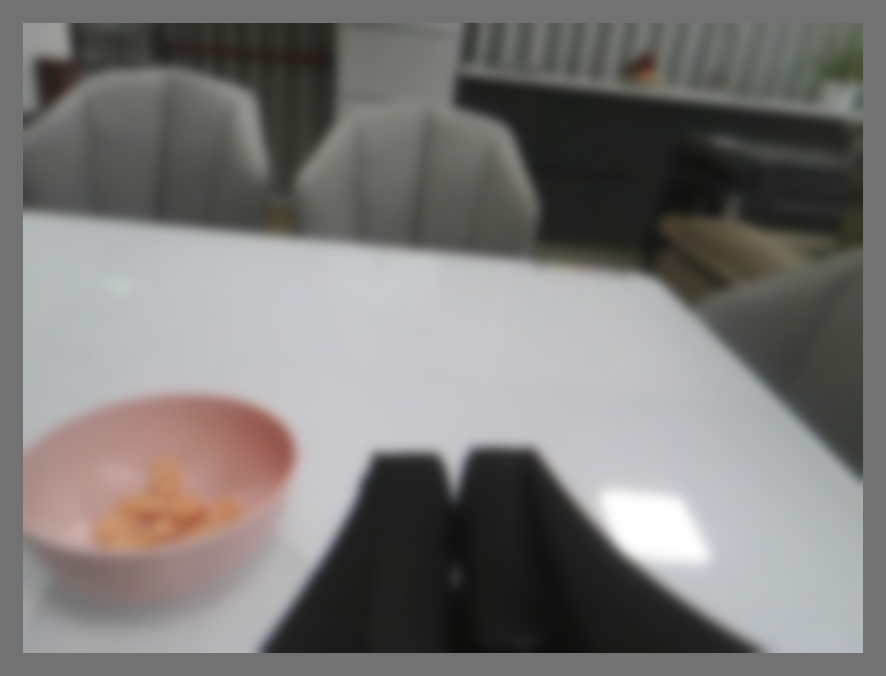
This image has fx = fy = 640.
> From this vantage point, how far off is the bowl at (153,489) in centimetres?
38cm
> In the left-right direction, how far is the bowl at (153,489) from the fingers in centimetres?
left: 17cm
